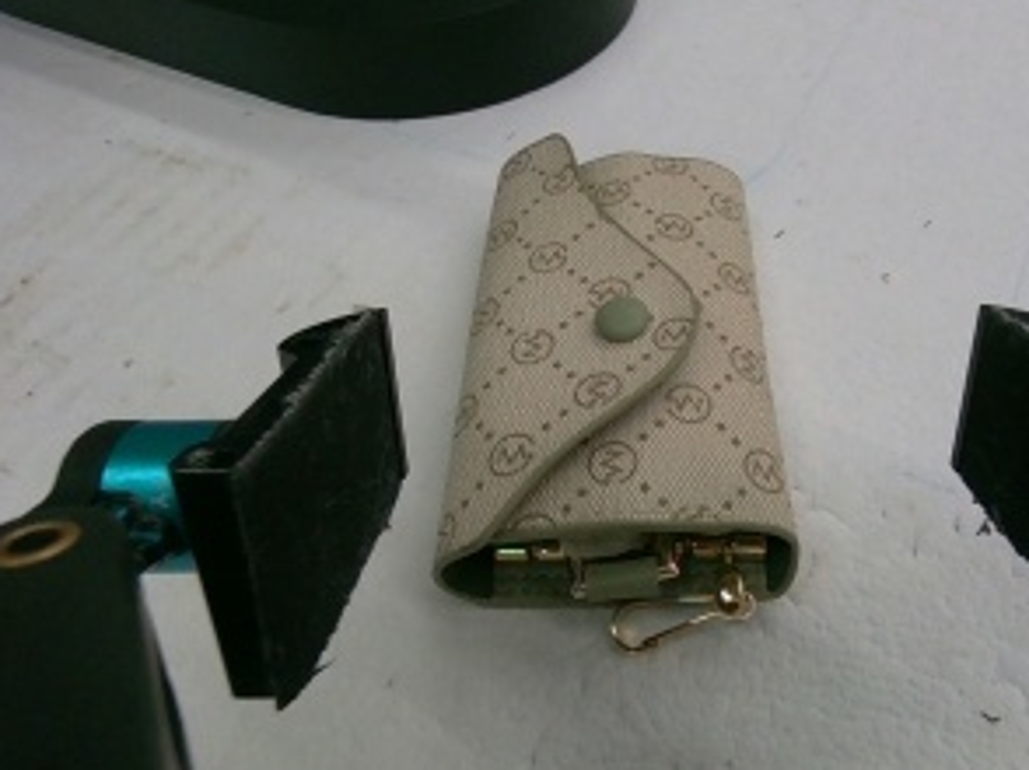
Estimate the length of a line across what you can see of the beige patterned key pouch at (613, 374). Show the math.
Real size: about 5.8 cm
Opposite edges: (465, 368), (766, 382)
Size in pixels = sqrt((766 - 465)^2 + (382 - 368)^2) = 301 px
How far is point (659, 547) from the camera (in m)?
0.130
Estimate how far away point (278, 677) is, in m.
0.074
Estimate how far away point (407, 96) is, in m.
0.229
